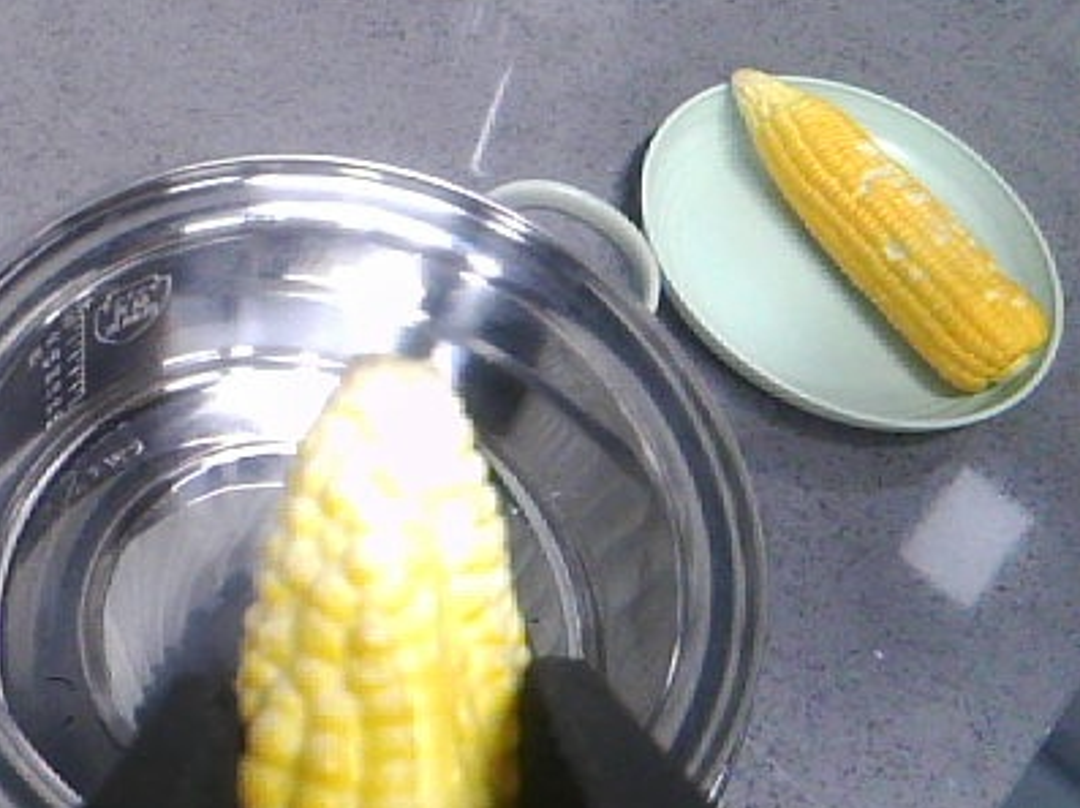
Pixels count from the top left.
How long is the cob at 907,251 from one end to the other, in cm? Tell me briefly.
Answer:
I'd guess 18.3cm.
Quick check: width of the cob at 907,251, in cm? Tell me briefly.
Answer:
About 4.8cm.
